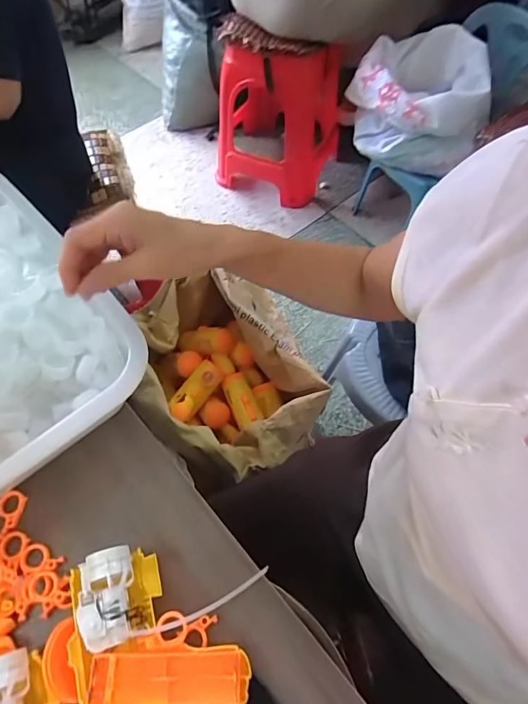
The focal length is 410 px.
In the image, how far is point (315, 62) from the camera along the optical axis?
1.424 meters

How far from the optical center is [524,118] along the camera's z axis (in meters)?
1.113

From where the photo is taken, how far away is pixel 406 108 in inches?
45.74

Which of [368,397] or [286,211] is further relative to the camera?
[286,211]

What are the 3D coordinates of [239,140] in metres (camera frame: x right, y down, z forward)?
(-0.111, -0.914, 1.848)

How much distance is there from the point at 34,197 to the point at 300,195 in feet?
3.409

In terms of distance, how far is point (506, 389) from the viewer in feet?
0.811

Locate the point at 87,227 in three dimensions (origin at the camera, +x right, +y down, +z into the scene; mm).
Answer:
(-132, -92, 309)

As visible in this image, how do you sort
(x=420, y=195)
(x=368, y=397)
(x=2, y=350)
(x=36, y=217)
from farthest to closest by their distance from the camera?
(x=420, y=195), (x=368, y=397), (x=36, y=217), (x=2, y=350)

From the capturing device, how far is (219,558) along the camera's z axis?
1.188 feet

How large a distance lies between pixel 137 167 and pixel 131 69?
72.9cm

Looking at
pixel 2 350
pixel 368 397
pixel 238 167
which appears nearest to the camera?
pixel 2 350

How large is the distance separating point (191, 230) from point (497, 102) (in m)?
1.384

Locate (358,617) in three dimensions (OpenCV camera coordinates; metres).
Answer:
(0.119, 0.335, 0.511)

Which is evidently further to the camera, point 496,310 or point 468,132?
point 468,132

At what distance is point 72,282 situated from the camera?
31.9 cm

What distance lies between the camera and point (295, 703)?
310 millimetres

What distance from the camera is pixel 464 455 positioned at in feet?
0.898

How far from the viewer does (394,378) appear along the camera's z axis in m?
0.787

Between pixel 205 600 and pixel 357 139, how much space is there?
4.494ft

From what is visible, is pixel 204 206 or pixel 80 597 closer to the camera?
pixel 80 597

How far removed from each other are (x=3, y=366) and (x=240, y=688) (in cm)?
32.6

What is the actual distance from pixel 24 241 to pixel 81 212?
0.549 m
